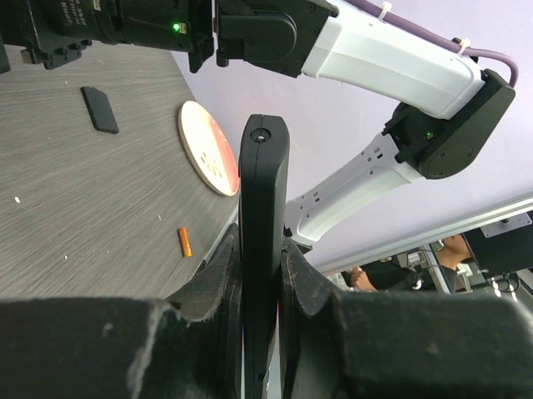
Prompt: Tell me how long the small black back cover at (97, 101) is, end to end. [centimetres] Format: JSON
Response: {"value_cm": 6.2}

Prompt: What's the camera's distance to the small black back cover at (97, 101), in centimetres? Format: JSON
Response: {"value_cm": 40.2}

